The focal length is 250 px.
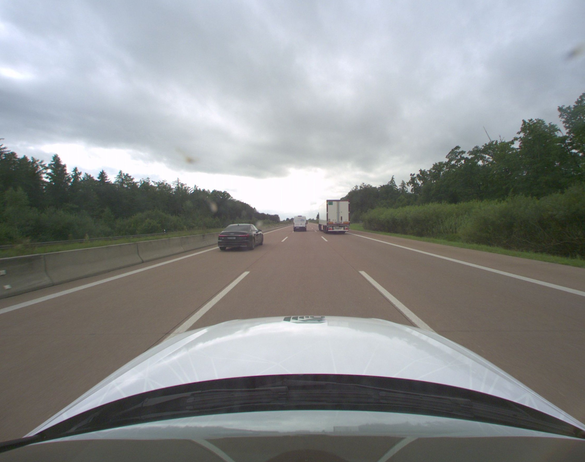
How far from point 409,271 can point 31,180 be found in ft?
362

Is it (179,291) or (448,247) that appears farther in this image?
(448,247)

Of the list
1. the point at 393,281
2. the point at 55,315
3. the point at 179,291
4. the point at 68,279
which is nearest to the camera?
the point at 55,315

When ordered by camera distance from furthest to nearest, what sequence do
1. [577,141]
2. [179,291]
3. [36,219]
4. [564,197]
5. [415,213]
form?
[36,219], [577,141], [415,213], [564,197], [179,291]

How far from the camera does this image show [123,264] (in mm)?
9185

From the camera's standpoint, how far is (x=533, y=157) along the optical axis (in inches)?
1531

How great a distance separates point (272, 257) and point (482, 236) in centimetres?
1531

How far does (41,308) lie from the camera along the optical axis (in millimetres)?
4932

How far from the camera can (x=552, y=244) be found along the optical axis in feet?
38.7

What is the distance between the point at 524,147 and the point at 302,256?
4792cm

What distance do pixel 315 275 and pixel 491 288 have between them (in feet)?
13.5

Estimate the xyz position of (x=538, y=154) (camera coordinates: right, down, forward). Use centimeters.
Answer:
(3955, -1216, 3895)

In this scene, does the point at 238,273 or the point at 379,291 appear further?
the point at 238,273

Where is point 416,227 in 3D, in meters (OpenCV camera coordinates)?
(13.74, -0.35, 27.57)

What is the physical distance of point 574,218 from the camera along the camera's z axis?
1133 centimetres

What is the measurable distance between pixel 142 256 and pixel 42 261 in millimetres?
3817

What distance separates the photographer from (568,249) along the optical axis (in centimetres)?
1176

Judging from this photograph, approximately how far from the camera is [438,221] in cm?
2464

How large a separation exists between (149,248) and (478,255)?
45.2 ft

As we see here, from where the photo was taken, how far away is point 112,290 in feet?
19.9

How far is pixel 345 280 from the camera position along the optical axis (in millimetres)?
6489

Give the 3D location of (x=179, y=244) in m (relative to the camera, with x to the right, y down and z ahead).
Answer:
(-5.86, 0.68, 13.53)

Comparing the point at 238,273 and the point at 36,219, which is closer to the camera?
the point at 238,273
